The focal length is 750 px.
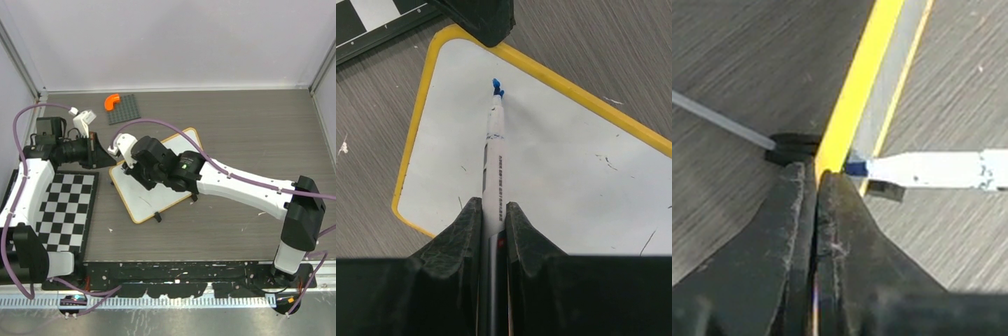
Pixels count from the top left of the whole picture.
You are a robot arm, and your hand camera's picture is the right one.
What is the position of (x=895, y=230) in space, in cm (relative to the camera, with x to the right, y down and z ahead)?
(3.0, 3.3, 41.1)

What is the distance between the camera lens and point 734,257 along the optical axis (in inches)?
3.83

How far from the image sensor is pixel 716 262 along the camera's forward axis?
0.096m

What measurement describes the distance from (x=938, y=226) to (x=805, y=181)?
0.305 m

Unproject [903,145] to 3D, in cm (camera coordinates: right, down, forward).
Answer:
(3.5, -1.3, 41.1)

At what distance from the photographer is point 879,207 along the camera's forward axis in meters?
0.403

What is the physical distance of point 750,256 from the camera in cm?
9.8

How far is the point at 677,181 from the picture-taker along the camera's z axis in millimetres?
330

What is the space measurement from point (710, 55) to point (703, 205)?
68 mm

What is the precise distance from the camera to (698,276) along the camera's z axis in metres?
0.090

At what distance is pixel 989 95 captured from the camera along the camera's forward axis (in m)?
0.453

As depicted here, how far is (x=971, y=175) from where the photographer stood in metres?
0.177

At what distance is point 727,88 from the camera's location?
1.125ft

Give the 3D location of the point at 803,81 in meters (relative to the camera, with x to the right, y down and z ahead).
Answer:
(-0.018, -0.043, 0.369)

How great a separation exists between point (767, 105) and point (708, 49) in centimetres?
4.1

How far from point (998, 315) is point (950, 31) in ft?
1.338
